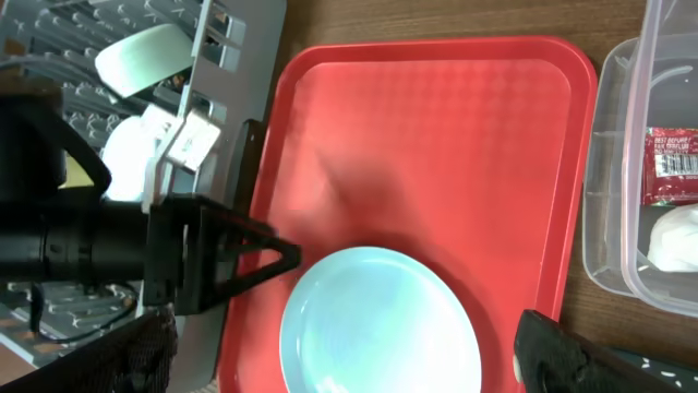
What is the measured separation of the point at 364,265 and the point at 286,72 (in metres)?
0.227

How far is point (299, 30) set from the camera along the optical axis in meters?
0.411

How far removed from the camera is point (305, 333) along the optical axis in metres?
0.349

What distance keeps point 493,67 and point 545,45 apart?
0.138ft

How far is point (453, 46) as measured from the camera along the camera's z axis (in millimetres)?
317

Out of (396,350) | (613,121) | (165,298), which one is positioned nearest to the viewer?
(165,298)

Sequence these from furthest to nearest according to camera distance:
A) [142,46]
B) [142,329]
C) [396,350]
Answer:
[142,46] > [396,350] > [142,329]

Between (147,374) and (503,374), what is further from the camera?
(503,374)

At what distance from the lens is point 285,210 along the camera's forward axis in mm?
383

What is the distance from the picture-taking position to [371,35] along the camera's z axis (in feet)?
1.211

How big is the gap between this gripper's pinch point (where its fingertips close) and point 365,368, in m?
0.259

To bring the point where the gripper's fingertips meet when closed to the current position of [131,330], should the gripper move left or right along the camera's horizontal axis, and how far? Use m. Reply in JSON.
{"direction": "left", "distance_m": 0.047}

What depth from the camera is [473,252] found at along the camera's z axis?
0.973ft

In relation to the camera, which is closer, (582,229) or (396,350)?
(582,229)

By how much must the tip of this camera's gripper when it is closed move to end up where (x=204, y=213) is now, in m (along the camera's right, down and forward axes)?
(-0.086, -0.024, 0.120)

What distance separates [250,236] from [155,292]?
0.211 ft

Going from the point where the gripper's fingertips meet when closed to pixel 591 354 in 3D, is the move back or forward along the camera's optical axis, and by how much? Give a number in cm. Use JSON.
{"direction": "back", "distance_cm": 2.6}

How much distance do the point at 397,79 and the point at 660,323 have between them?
28.2cm

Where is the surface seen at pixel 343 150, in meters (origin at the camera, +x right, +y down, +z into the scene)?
(-0.003, -0.046, 0.363)

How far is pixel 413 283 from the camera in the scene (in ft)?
1.016

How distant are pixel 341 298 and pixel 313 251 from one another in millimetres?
55

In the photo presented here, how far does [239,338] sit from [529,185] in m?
0.328

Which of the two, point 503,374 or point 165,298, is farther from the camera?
point 503,374

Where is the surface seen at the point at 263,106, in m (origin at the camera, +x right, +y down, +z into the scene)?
(-0.095, -0.103, 0.410)

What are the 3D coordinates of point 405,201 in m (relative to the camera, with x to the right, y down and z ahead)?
(0.055, 0.006, 0.328)

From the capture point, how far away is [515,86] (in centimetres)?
30.1

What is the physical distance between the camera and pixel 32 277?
8.23 inches
